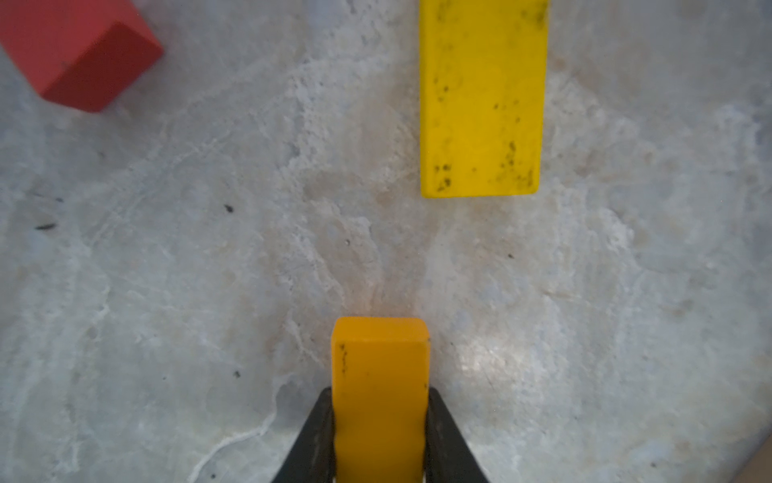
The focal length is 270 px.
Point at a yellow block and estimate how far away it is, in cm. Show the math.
Position in the image: (483, 39)
Edge pixels: (421, 98), (543, 98)
Span in pixels = 543 − 421 = 122 px
Real span ≈ 3.0 cm
Distance from the camera = focal length × real span ÷ span in pixels = 270 × 3.0 ÷ 122 = 6.6 cm
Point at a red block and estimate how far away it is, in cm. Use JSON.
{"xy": [81, 47], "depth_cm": 6.7}
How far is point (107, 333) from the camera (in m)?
0.096
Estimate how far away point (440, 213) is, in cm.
8.6
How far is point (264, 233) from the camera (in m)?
0.089
